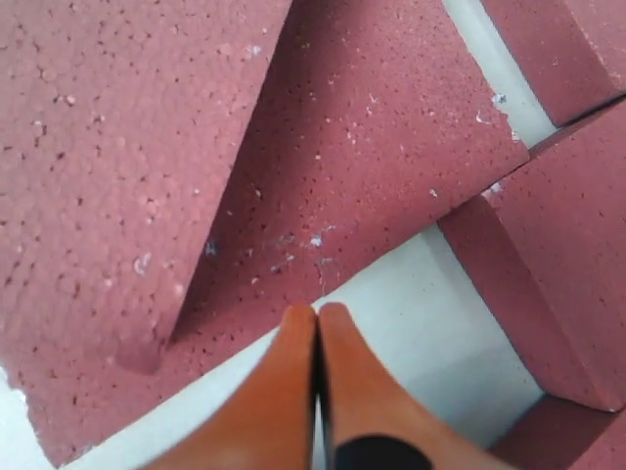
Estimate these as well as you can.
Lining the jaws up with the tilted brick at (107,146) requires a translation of 61 millimeters left and 40 millimeters up.
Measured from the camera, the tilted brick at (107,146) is 141 millimeters away.
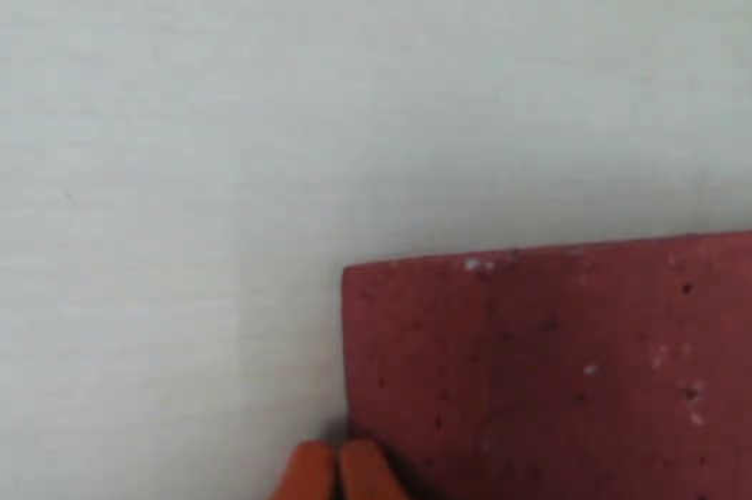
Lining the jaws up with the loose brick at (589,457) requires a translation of 32 millimeters right and 22 millimeters up.
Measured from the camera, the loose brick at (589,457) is 91 millimeters away.
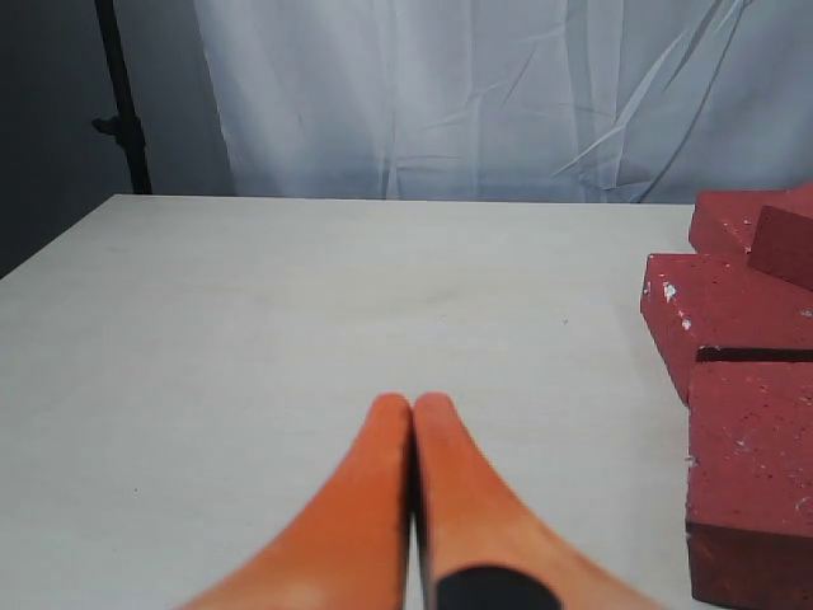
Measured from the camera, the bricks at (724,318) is 392 millimeters away.
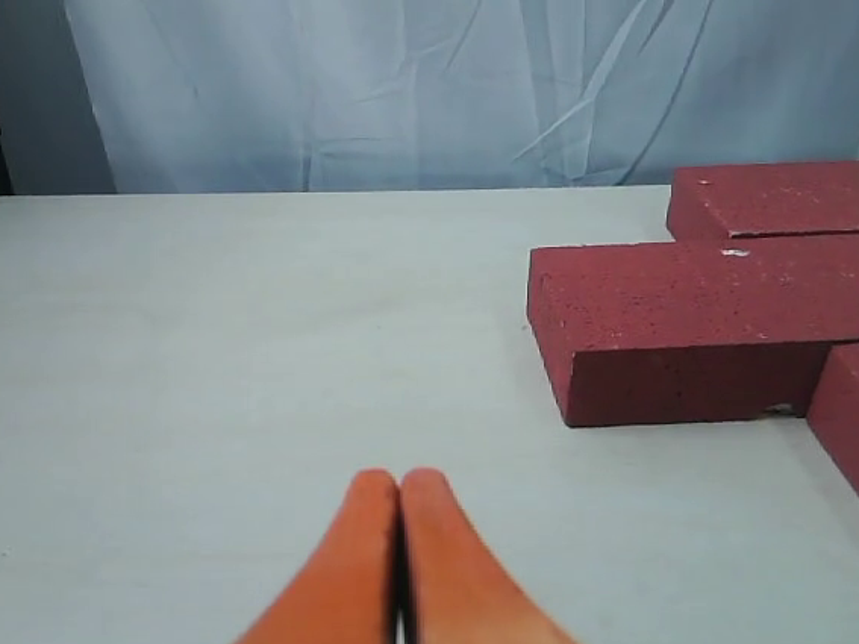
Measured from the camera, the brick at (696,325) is 390 millimeters away.
